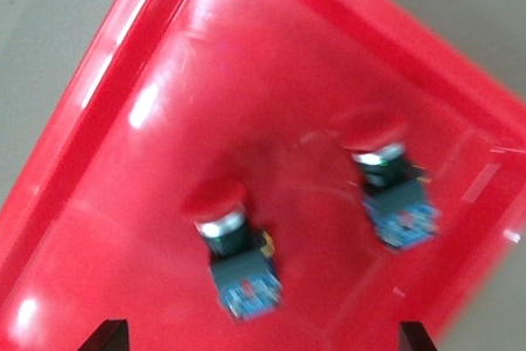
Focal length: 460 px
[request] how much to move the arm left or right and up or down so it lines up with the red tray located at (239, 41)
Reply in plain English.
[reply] The horizontal and vertical correction to target the red tray located at (239, 41) is 2.1 cm to the left and 11.9 cm up.
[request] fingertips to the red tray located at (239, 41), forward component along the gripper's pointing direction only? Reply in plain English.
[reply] To be level with the red tray located at (239, 41), the gripper must still advance 10.2 cm.
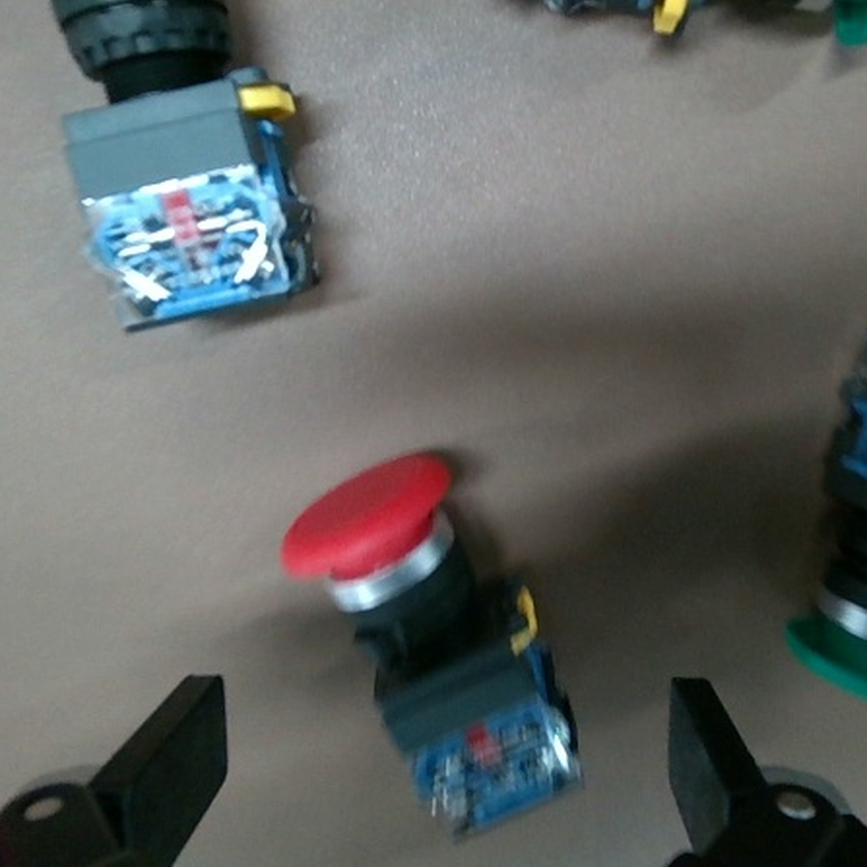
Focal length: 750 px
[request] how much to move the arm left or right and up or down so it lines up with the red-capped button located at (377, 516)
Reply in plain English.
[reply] The horizontal and vertical correction to target the red-capped button located at (377, 516) is 1.4 cm to the left and 4.1 cm up.
